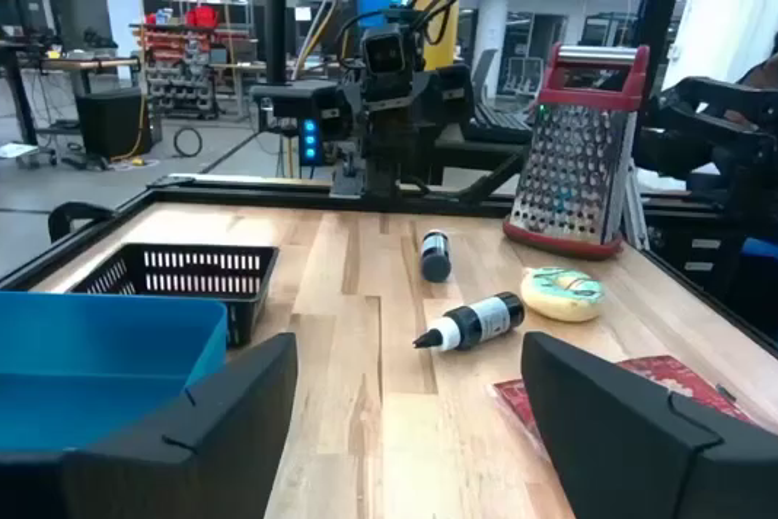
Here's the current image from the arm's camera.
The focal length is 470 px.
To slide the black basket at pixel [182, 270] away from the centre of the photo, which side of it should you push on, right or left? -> right
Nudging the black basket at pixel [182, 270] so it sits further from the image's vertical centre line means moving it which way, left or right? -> left
